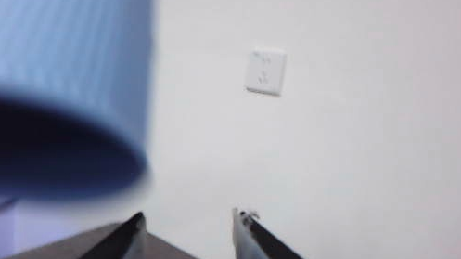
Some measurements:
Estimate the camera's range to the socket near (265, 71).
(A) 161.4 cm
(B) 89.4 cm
(B)
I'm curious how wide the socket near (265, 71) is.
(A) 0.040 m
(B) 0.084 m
(B)
